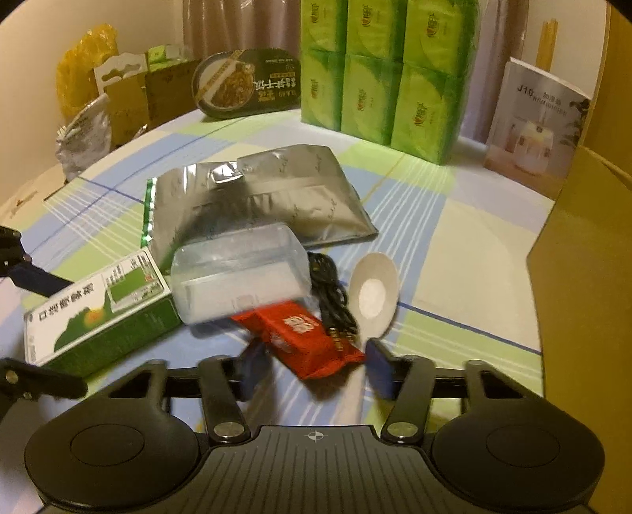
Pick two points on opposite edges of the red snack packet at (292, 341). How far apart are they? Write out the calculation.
Real size ≈ 3.1 cm
Edges: (278, 359), (315, 316)
Apparent size = √((315 − 278)² + (359 − 316)²) = 57 px
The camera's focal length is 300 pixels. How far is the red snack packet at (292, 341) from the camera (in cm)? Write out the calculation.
Distance from the camera = focal length × real size / apparent size = 300 × 3.1 / 57 = 16.3 cm
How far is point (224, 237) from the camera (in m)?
0.196
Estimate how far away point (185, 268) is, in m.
0.173
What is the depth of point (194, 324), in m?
0.176
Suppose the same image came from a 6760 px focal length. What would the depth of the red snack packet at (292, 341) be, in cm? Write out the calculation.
Distance from the camera = focal length × real size / apparent size = 6760 × 3.1 / 57 = 367.6 cm
